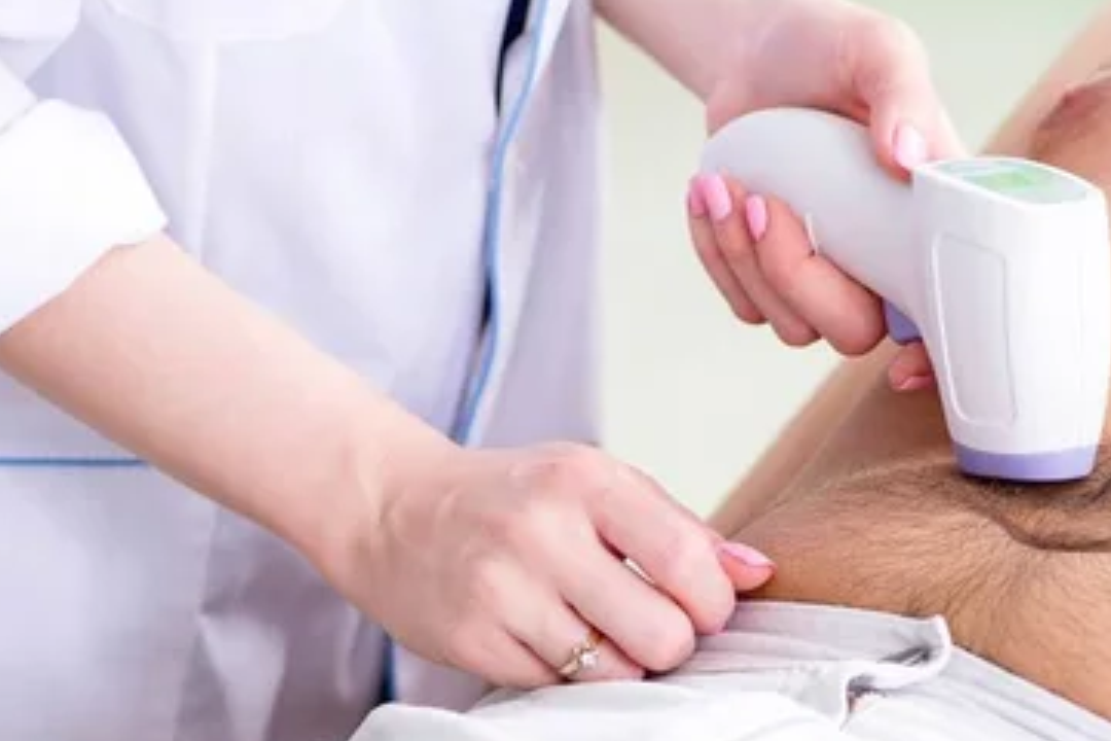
**How far off is the handheld laser device from whoever took this picture?**
106 centimeters

